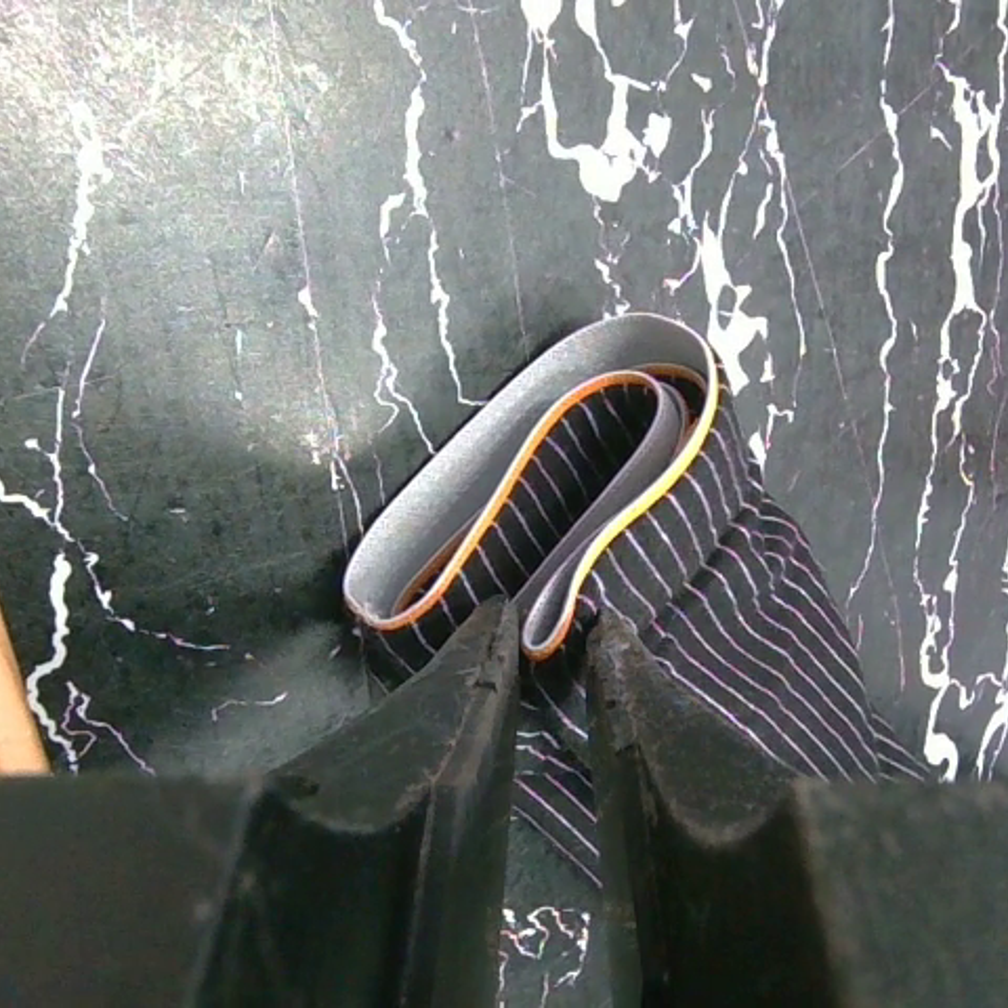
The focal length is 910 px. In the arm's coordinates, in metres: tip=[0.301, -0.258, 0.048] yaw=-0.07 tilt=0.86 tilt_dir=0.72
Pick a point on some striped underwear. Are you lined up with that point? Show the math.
Striped underwear: pixel (589, 505)
Spot straight below the gripper: (529, 610)
Gap right in the picture ≈ 0.024 m
Gap up in the picture ≈ 0.011 m
Picture right, in the arm's axes = (cos(yaw), sin(yaw)) = (cos(-0.07), sin(-0.07)) = (0.998, -0.070)
Picture up, in the arm's axes = (-sin(yaw), cos(yaw)) = (0.070, 0.998)
Move = gap right × picture right + gap up × picture up = 0.024 × (0.998, -0.070) + 0.011 × (0.070, 0.998) = (0.025, 0.009) m
Goal = tip + move = (0.301, -0.258) + (0.025, 0.009) = (0.326, -0.249) m
Distance to move = √(0.025² + 0.009²) = 0.027 m
Lined up (within 0.02 m)? 0.027 ≥ 0.02, so no
